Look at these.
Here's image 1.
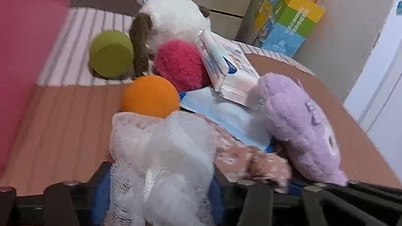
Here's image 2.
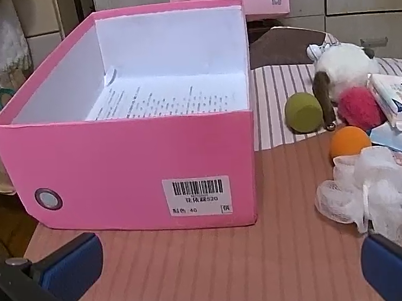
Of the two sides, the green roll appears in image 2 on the right.
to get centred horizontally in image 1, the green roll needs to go right.
